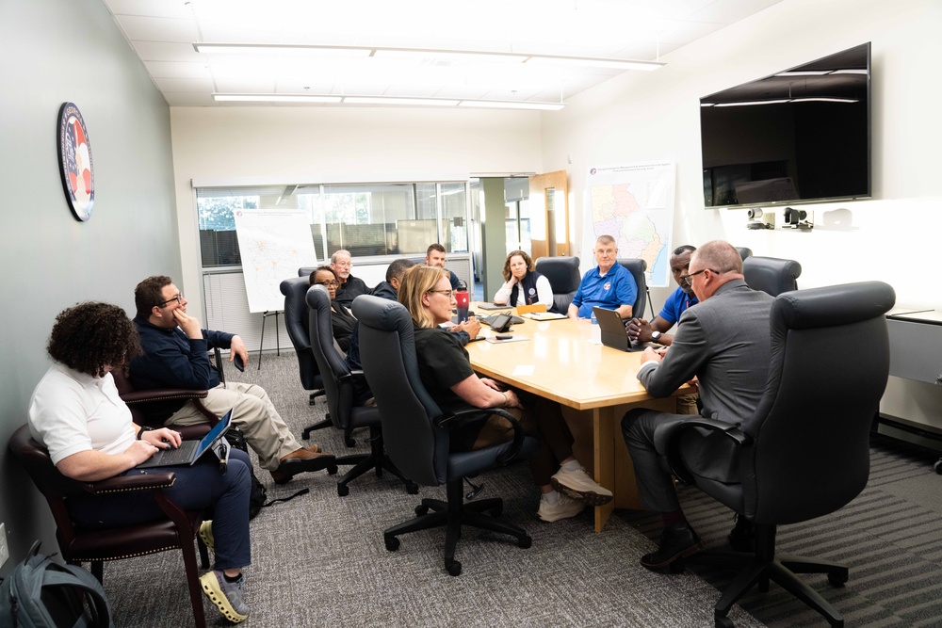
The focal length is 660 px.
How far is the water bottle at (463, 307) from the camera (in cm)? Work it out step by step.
Endpoints: (461, 287), (464, 322)
Physical size ~ 21.4 cm
Apparent size = sqrt((464 - 461)**2 + (322 - 287)**2) = 35 px
Distance from the camera = focal length * physical size / apparent size = 660 * 21.4 / 35 = 403.5 cm
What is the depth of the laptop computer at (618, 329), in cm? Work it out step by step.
Endpoints: (596, 307), (626, 351)
Physical size ~ 26.4 cm
Apparent size = sqrt((626 - 596)**2 + (351 - 307)**2) = 53 px
Distance from the camera = focal length * physical size / apparent size = 660 * 26.4 / 53 = 328.8 cm
